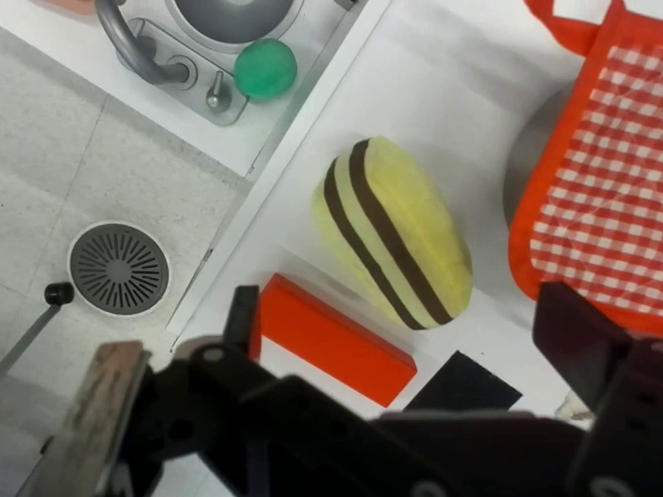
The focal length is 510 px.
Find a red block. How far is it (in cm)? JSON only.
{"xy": [336, 339], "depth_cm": 27.0}
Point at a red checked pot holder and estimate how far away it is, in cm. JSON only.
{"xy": [647, 186], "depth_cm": 19.2}
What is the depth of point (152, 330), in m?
1.254
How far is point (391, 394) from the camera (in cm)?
27.6
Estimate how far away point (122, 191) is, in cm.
113.4
